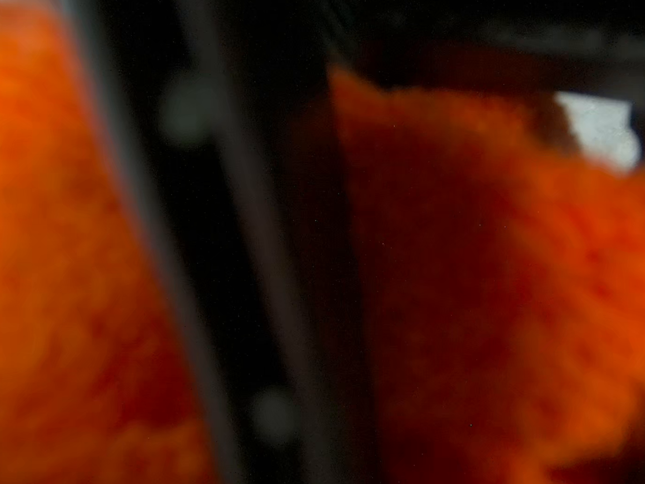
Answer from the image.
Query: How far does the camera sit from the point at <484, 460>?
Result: 4.8 cm
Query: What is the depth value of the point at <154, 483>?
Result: 4.5 cm
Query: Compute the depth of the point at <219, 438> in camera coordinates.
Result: 4.2 cm
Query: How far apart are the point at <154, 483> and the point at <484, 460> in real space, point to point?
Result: 4.8 cm
